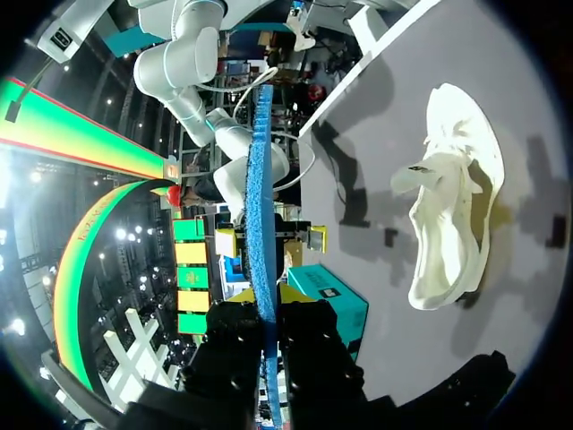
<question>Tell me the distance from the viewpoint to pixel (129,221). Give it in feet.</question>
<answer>Estimated at 14.2 feet.</answer>
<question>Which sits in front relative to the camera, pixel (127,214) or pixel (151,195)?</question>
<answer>pixel (127,214)</answer>
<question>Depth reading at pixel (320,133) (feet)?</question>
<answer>Somewhere near 2.3 feet.</answer>
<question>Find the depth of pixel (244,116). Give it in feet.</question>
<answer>7.6 feet or so.</answer>
